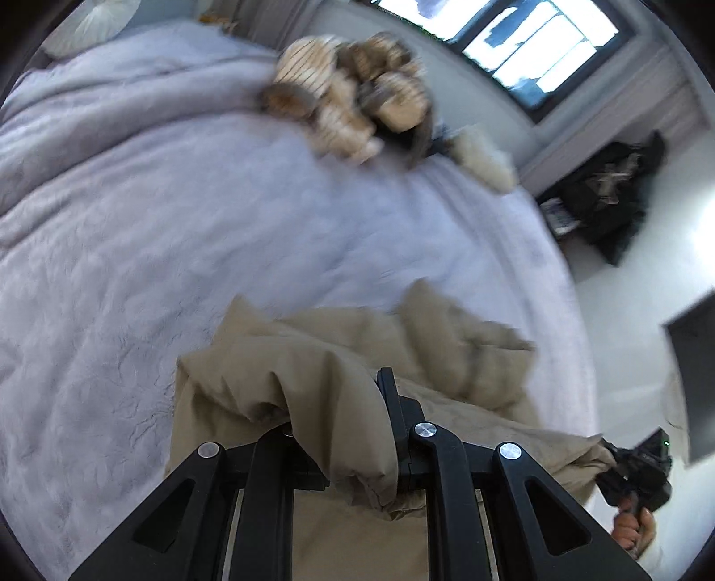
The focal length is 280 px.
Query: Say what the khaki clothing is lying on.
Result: The khaki clothing is lying on a pale lilac bedspread.
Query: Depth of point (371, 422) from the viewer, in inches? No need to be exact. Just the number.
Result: 3
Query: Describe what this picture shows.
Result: A black gripper holds part of a khaki garment over a bed with a pale fuzzy cover, while a second gripper, with a hand beside it, holds the fabric at the right, and striped items lie near a window.
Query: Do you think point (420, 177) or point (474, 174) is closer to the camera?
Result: point (420, 177)
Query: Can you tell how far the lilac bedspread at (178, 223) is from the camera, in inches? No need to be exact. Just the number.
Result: 10
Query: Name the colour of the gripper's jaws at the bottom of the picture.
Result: Black
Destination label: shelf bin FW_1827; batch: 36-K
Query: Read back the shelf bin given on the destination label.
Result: The shelf bin is FW_1827.
